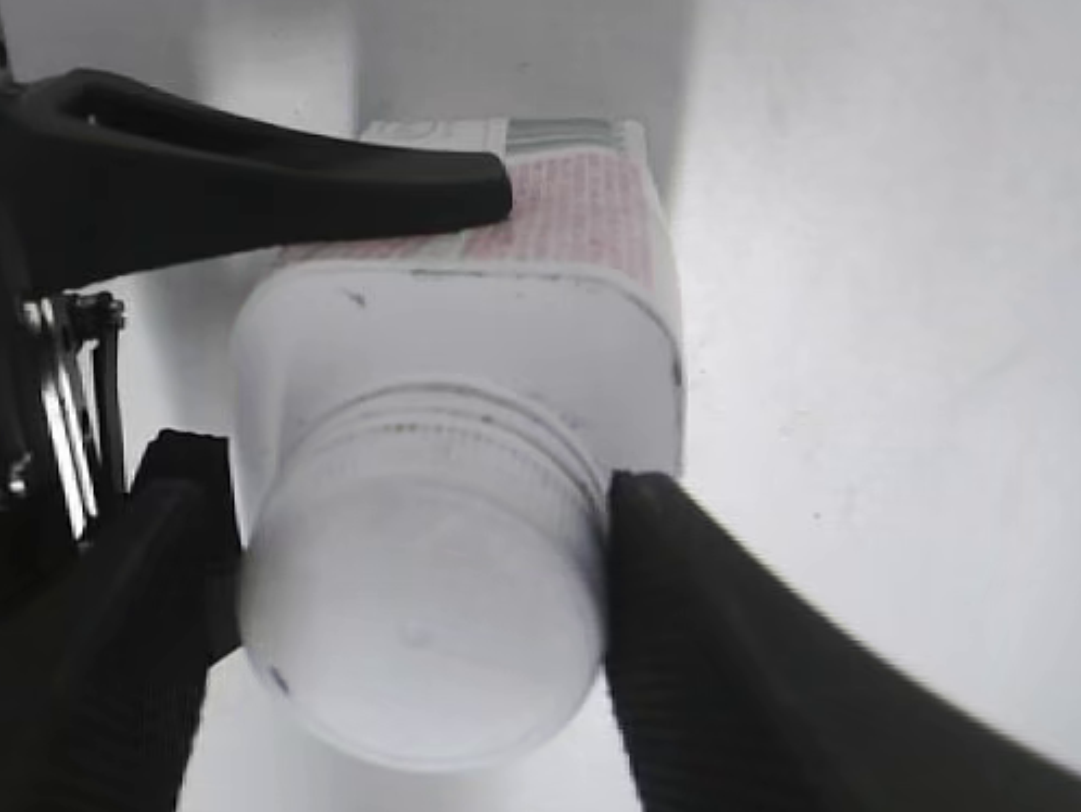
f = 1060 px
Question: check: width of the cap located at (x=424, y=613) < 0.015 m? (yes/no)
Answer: no

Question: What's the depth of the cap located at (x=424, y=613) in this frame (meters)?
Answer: 0.095 m

